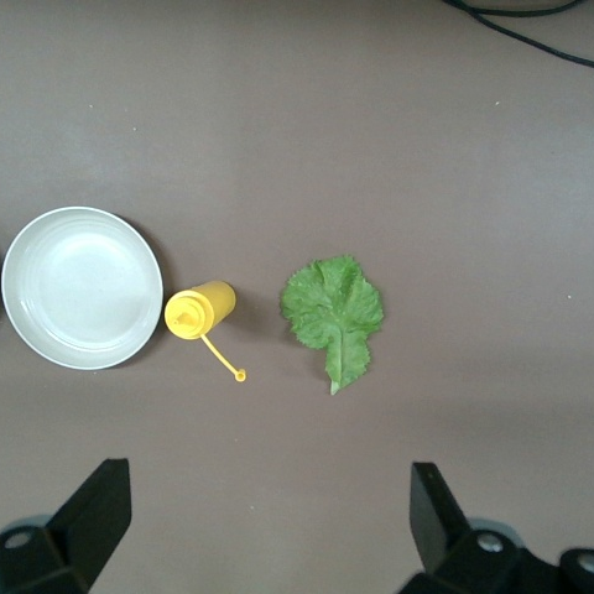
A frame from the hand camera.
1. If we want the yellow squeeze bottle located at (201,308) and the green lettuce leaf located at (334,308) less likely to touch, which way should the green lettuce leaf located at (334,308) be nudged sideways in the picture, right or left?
right
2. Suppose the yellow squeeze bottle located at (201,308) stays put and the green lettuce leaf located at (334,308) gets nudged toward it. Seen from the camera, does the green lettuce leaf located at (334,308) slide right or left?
left
